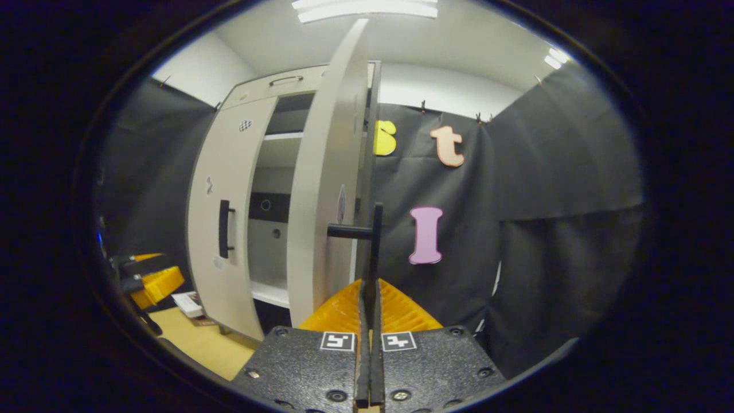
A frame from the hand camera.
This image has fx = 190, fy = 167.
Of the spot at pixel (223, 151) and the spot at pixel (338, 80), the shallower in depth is the spot at pixel (338, 80).
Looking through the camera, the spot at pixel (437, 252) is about 87.0 centimetres away.
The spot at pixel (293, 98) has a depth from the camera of 39.9 centimetres.
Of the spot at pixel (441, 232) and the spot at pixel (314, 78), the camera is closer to the spot at pixel (314, 78).
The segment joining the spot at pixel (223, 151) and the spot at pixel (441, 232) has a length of 97.3 centimetres.
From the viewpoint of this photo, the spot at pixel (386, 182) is 93.8 centimetres away.
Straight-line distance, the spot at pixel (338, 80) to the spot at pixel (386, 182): 85.2 centimetres.
